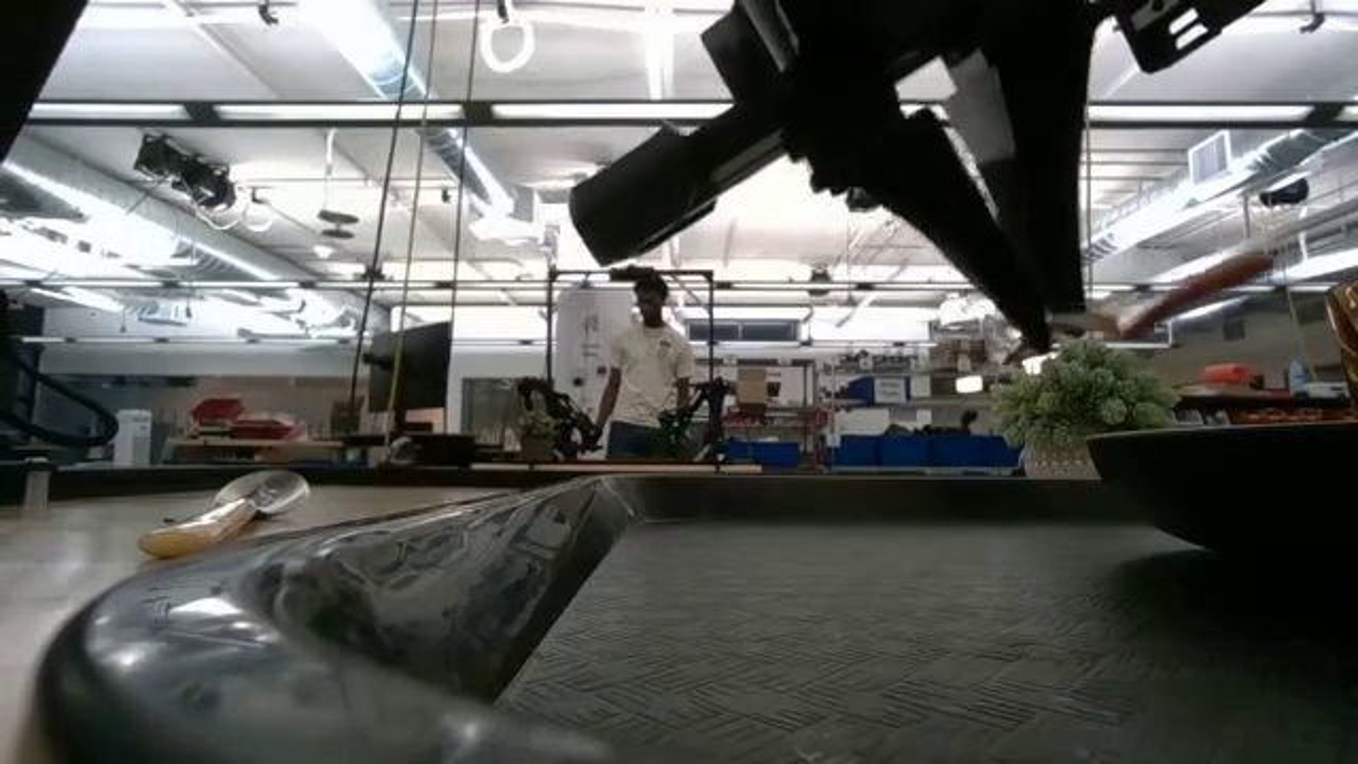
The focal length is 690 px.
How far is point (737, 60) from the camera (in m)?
0.224
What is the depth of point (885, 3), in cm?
16.8
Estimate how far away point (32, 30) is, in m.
0.320
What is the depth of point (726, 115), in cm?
18.0
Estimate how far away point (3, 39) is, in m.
0.317
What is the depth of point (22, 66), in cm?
32.8
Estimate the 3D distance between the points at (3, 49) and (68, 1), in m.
0.038
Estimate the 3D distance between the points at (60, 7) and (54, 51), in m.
0.023
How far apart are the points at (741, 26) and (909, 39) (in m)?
0.065
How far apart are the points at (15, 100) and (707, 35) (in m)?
0.348
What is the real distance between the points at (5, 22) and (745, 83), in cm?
34.4
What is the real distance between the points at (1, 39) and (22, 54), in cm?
0.9
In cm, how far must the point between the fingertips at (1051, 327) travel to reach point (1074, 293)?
1.3
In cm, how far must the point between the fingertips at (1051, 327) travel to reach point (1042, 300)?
1.4
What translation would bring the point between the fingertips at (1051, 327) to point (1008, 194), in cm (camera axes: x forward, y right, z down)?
-1.1, -1.6, -3.3
